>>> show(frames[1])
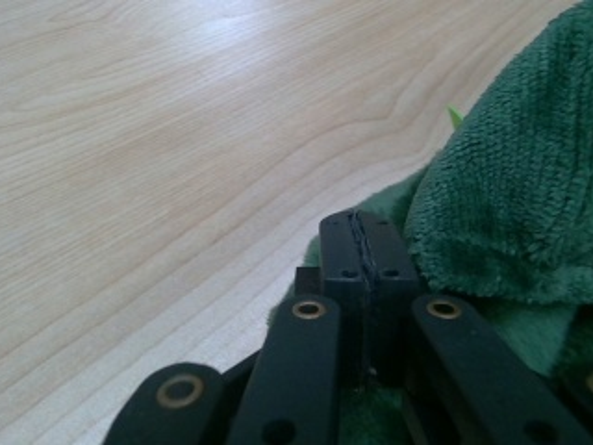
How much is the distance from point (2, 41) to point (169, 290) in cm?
16.4 centimetres
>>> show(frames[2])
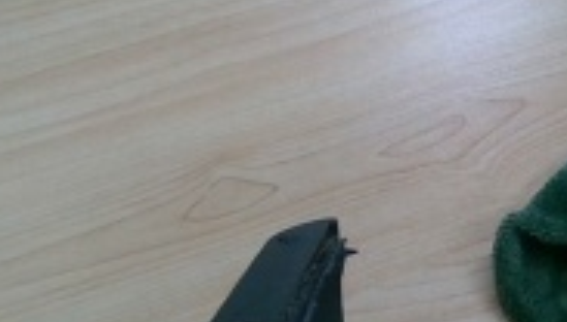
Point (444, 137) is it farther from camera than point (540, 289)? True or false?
True
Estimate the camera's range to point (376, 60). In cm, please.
26.8 centimetres
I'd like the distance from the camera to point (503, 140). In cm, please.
23.5 centimetres
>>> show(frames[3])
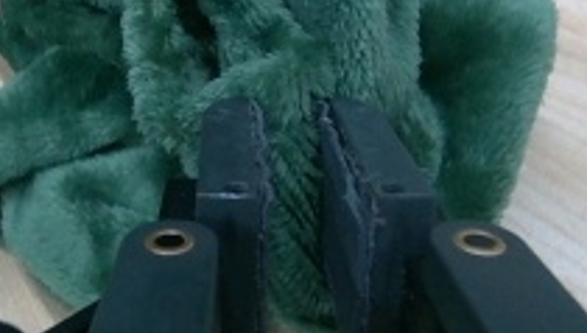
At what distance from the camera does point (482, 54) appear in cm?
13.5 centimetres
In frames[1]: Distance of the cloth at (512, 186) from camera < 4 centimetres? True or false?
False
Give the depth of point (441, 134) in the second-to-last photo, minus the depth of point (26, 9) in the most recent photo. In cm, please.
9.0 centimetres
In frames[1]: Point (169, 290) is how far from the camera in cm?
15.7 centimetres
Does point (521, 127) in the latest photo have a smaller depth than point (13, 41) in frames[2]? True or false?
True
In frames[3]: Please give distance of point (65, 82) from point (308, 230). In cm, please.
7.5 centimetres
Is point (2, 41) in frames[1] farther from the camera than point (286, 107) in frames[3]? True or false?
True
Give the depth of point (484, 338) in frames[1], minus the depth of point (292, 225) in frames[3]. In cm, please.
-3.2 centimetres
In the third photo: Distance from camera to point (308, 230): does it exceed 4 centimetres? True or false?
True
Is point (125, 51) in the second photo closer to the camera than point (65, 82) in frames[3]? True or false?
False
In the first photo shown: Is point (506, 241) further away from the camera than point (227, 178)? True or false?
False
